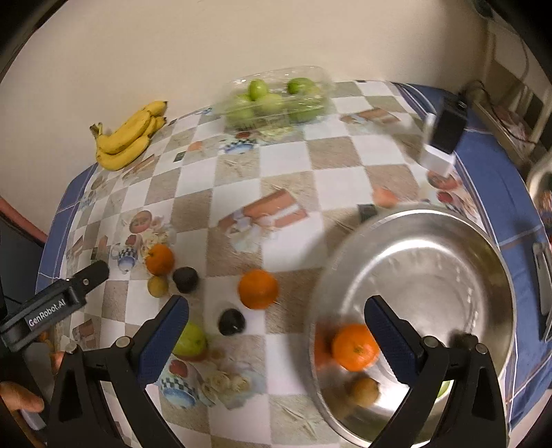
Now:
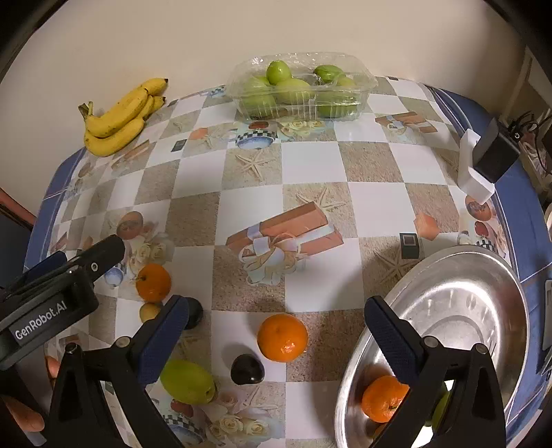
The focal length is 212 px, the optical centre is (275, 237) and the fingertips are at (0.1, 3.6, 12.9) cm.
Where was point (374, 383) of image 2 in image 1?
[340, 331]
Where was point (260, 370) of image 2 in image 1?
[242, 321]
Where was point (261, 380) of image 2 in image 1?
[243, 330]
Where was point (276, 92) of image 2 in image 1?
[254, 106]
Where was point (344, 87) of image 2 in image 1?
[307, 95]
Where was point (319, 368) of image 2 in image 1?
[292, 320]
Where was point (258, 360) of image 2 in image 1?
[241, 314]
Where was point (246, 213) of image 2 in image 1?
[232, 202]
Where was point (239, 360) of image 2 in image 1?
[225, 314]
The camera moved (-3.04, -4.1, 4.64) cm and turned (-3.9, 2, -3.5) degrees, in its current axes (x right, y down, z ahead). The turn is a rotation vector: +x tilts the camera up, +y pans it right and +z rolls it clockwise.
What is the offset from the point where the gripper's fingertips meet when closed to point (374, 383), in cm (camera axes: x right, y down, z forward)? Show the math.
In image 1: (340, 331)
Lens distortion: too large to triangulate
Depth by eye ≈ 12.0 cm
Right of the camera ≈ 7.6 cm
Down from the camera ≈ 11.2 cm
Offset = (right, down, depth) - fingertips = (7.6, 11.2, 12.0) - (0.1, 3.6, 12.9) = (7.5, 7.6, -0.9) cm
Between the fingers? no
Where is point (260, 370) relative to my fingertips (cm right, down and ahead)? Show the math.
In image 1: (242, 321)
Lens distortion: too large to triangulate
Depth by eye ≈ 13.9 cm
Right of the camera ≈ -1.1 cm
Down from the camera ≈ 10.2 cm
Offset = (right, down, depth) - fingertips = (-1.1, 10.2, 13.9) - (0.1, 3.6, 12.9) = (-1.2, 6.6, 1.0) cm
Between the fingers? no
